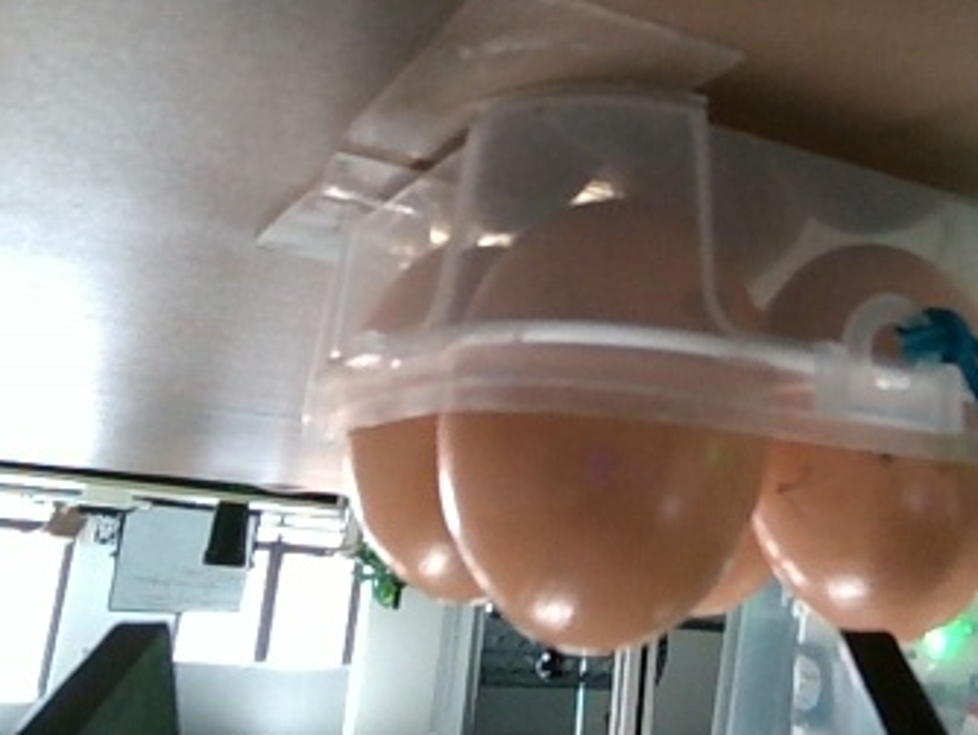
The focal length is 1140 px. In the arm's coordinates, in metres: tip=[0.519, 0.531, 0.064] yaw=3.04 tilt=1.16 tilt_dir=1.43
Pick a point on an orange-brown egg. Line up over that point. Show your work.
Orange-brown egg: at (885, 543)
Going straight down, the gripper lands at: (560, 205)
Offset right in the picture ≈ 0.050 m
Offset up in the picture ≈ 0.016 m, after correcting for the viewing angle (in raw pixels, the point is below the landing spot)
Picture right, in the arm's axes = (cos(yaw), sin(yaw)) = (cos(3.04), sin(3.04)) = (-0.995, 0.101)
Picture up, in the arm's axes = (-sin(yaw), cos(yaw)) = (-0.101, -0.995)
Move = offset right × picture right + offset up × picture up = 0.050 × (-0.995, 0.101) + 0.016 × (-0.101, -0.995) = (-0.051, -0.011) m
New position = tip + move = (0.519, 0.531) + (-0.051, -0.011) = (0.468, 0.520) m
Distance to move = √((-0.051)² + (-0.011)²) = 0.052 m
Lined up before moving (within 0.02 m)? 0.052 ≥ 0.02, so no
